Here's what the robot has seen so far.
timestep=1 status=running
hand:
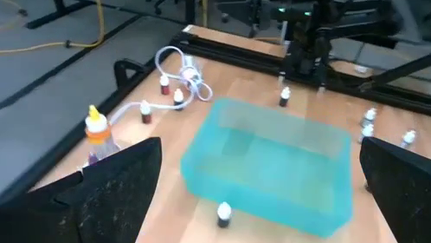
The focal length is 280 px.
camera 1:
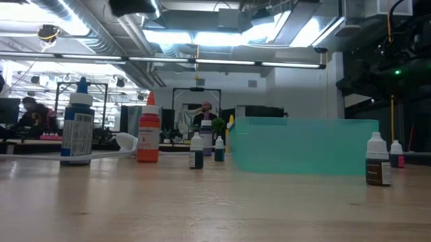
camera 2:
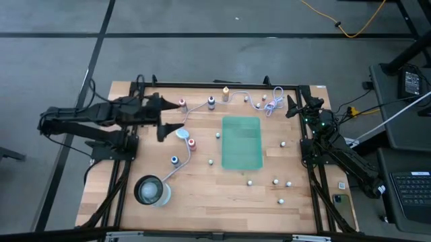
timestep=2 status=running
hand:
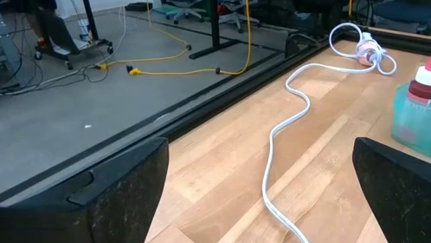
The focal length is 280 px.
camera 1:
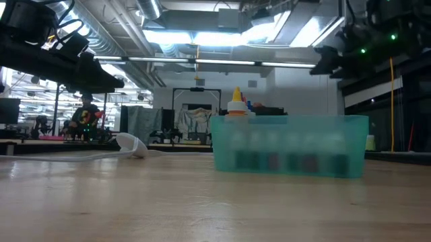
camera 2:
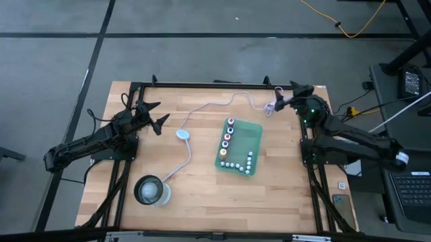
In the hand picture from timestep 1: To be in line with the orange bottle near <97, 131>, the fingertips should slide 21.9 cm to the left.
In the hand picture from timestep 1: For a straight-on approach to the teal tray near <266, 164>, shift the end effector 4.1 cm to the right and 22.4 cm down.
